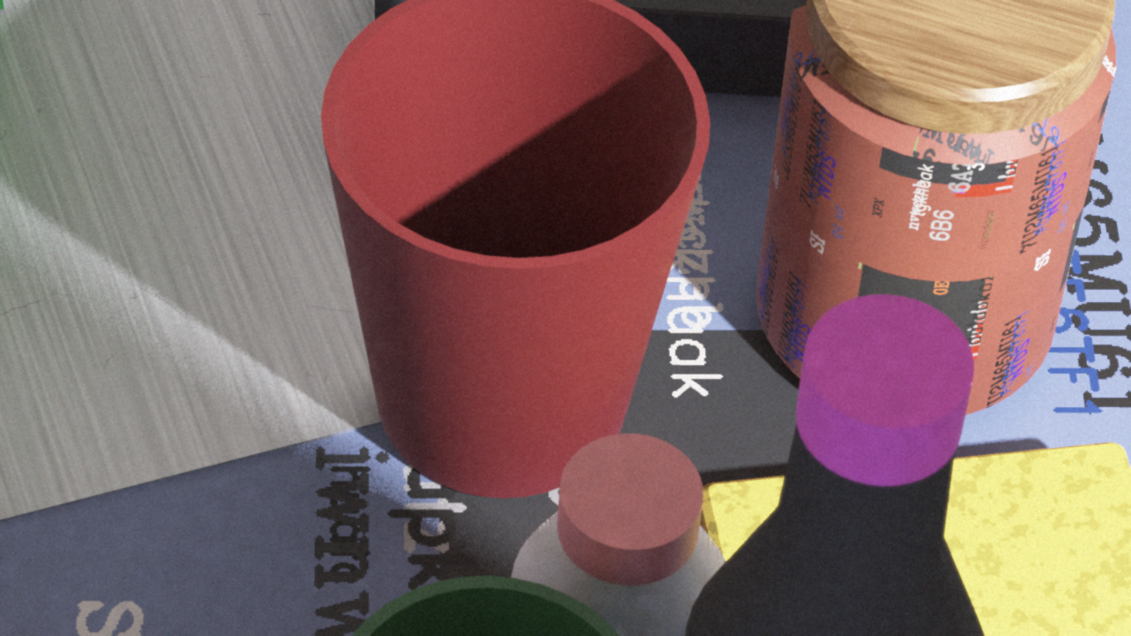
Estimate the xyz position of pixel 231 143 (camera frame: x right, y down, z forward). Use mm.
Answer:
(-88, -46, 997)

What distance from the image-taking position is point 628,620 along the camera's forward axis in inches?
31.29

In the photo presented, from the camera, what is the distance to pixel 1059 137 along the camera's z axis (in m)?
0.873

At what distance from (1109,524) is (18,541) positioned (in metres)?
0.262

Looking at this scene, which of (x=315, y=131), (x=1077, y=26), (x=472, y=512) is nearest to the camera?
(x=1077, y=26)

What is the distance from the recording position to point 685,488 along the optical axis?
2.590 feet

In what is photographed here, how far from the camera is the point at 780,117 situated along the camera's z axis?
911 millimetres

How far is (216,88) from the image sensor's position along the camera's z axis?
3.311 ft

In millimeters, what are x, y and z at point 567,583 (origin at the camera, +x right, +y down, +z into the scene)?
(0, 56, 797)

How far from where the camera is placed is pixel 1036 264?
90.8cm

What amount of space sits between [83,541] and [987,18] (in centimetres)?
25.1

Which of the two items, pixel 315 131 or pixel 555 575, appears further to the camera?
pixel 315 131

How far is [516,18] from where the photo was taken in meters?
0.899

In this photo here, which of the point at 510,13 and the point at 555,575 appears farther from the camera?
the point at 510,13

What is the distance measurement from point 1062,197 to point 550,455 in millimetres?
137

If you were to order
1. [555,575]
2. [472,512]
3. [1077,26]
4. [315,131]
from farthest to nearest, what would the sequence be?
[315,131]
[472,512]
[1077,26]
[555,575]

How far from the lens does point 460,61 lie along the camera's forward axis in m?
0.905

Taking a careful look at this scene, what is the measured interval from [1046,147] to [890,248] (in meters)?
0.047

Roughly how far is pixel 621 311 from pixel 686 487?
0.296 feet

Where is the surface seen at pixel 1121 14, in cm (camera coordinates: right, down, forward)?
(15.3, -8.4, 104.3)

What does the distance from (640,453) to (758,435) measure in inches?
6.09

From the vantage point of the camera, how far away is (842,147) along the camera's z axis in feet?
2.885
